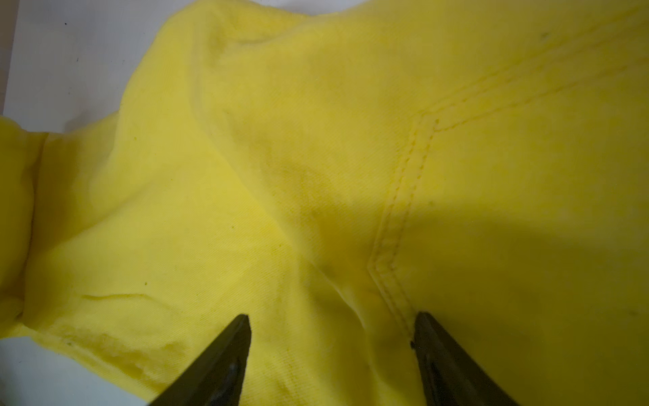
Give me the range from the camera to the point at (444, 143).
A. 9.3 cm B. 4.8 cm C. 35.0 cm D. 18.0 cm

A

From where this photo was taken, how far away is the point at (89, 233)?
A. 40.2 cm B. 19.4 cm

B

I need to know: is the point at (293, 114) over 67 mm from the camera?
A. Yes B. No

A

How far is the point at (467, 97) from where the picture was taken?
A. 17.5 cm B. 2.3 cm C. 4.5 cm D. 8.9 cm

D

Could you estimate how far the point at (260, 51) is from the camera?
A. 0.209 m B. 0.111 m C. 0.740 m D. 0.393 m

B

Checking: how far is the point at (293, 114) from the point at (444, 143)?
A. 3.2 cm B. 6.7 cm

B

